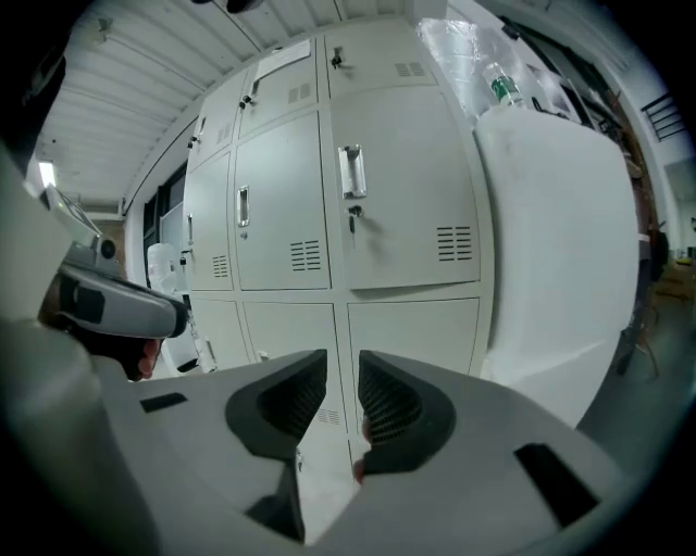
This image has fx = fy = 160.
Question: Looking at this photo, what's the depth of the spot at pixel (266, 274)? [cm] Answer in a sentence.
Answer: The z-distance from the camera to the spot at pixel (266, 274) is 37.7 cm.

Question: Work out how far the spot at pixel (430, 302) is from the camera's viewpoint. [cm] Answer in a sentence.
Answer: The z-distance from the camera to the spot at pixel (430, 302) is 29.2 cm.

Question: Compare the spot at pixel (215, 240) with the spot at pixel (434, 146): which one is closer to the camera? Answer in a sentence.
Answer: The nearer to the camera, of the spot at pixel (215, 240) and the spot at pixel (434, 146), is the spot at pixel (434, 146).

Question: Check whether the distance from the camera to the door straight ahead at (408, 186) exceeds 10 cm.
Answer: yes

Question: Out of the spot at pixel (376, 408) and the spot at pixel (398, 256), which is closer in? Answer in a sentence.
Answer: Of the spot at pixel (376, 408) and the spot at pixel (398, 256), the one in front from the camera's view is the spot at pixel (376, 408).

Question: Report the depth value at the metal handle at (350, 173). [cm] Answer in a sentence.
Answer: From where the picture was taken, the metal handle at (350, 173) is about 28.3 cm away.

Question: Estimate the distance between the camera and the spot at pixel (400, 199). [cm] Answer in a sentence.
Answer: The camera is separated from the spot at pixel (400, 199) by 27.3 cm.

